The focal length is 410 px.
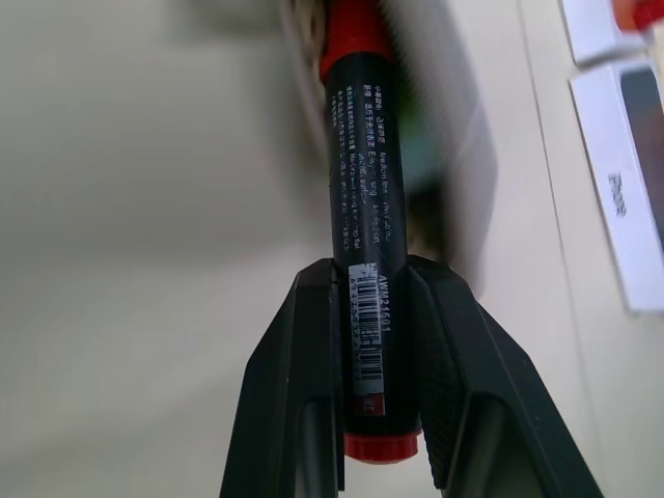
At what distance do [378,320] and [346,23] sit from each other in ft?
0.227

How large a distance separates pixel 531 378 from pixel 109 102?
0.125 metres

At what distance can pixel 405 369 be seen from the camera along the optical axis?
0.080 metres

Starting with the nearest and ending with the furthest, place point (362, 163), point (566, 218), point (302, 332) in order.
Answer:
point (302, 332) < point (362, 163) < point (566, 218)

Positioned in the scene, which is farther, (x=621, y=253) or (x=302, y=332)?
(x=621, y=253)

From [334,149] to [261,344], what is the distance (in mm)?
50

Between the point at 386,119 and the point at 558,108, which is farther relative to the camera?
the point at 558,108

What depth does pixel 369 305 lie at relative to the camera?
3.23 inches

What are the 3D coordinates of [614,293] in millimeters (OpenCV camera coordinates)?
(215, 33, 304)

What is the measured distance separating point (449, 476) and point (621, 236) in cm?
29.7

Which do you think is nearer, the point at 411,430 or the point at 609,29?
the point at 411,430

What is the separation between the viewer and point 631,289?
0.987ft

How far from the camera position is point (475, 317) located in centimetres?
6.7

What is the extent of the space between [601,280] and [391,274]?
0.913ft

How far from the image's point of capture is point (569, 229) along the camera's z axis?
27.4 centimetres

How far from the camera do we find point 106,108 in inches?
4.56

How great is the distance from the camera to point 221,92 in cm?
13.4

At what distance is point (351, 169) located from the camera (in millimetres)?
92

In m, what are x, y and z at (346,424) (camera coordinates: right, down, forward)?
(0.004, 0.034, 0.080)

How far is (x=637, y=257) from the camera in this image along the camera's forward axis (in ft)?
0.944

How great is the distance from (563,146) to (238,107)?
9.81 inches

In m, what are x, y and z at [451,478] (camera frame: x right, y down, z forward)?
(0.020, 0.037, 0.065)

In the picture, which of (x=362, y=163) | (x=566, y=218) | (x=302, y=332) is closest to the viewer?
(x=302, y=332)
